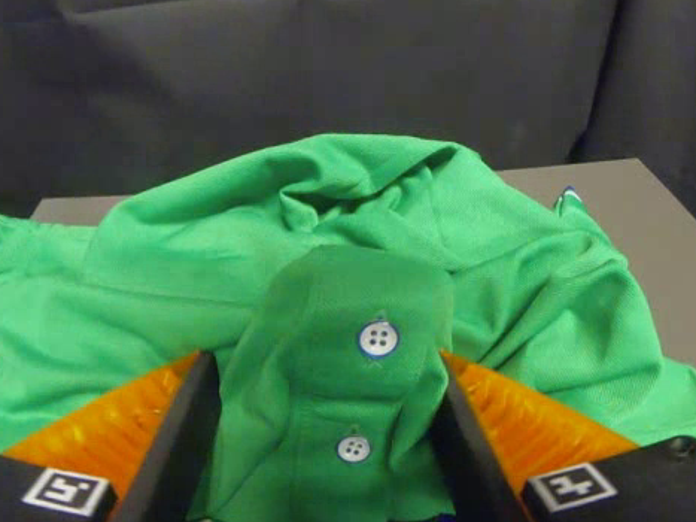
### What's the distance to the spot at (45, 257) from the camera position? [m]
0.162 meters

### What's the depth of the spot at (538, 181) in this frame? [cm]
25.4 centimeters

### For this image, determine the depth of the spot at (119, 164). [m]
0.675 meters

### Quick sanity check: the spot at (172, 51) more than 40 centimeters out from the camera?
Yes

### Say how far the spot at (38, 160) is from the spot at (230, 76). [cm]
34.1 centimeters

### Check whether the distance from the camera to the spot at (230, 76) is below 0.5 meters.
No

